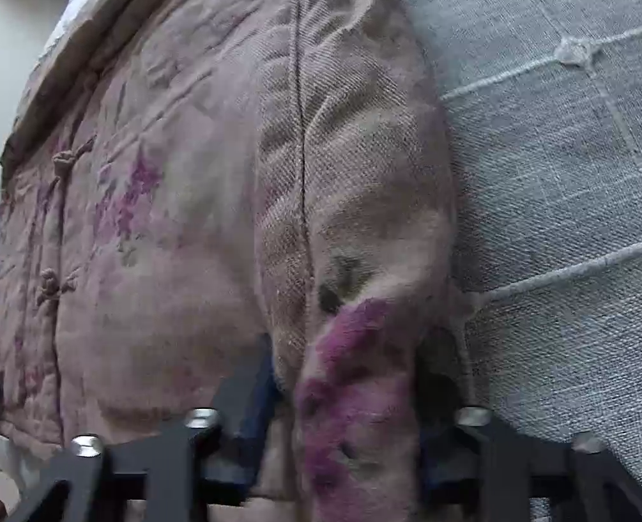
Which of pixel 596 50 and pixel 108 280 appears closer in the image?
pixel 596 50

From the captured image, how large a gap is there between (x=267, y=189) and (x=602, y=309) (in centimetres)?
11.1

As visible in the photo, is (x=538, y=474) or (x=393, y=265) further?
(x=393, y=265)

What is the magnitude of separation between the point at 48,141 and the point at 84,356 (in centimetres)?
32.7

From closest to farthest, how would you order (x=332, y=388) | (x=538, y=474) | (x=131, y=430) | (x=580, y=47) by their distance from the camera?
(x=538, y=474) → (x=332, y=388) → (x=580, y=47) → (x=131, y=430)

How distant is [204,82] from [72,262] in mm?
172

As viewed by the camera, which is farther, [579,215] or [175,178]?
[175,178]

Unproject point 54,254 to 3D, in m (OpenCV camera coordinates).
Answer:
(-0.228, -0.003, 0.282)

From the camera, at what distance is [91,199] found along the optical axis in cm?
25.3

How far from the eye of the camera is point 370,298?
0.093 meters

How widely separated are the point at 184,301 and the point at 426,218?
0.102m

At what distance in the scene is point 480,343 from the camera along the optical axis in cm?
11.6

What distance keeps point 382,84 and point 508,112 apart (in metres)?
0.048

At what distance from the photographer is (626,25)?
0.326ft

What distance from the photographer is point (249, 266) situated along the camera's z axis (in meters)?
0.134

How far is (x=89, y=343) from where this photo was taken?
0.204 metres

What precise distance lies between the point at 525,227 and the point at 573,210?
0.058ft

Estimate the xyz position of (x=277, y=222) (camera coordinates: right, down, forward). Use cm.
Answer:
(-1.3, -1.1, 11.6)

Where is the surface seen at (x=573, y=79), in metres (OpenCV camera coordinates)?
(0.092, -0.066, 0.112)

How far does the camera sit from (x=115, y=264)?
198mm

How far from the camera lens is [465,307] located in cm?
12.1

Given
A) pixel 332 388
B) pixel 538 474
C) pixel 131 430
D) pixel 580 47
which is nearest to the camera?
pixel 538 474

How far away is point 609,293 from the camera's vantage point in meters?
0.095
